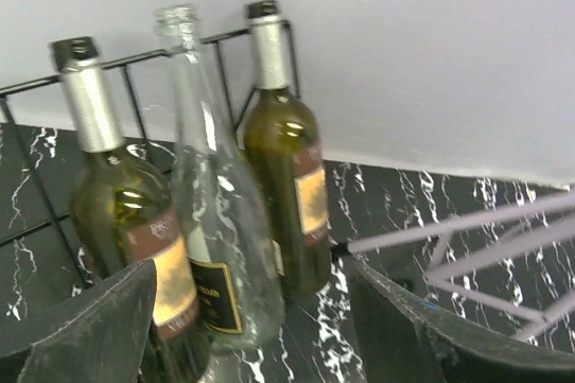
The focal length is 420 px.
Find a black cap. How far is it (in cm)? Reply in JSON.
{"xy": [79, 48], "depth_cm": 25.1}
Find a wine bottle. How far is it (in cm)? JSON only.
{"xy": [281, 142], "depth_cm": 36.6}
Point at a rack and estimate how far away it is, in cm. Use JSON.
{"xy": [1, 96], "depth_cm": 25.2}
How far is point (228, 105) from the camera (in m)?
0.364
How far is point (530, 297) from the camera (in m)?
0.654
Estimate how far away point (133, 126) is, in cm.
48.9
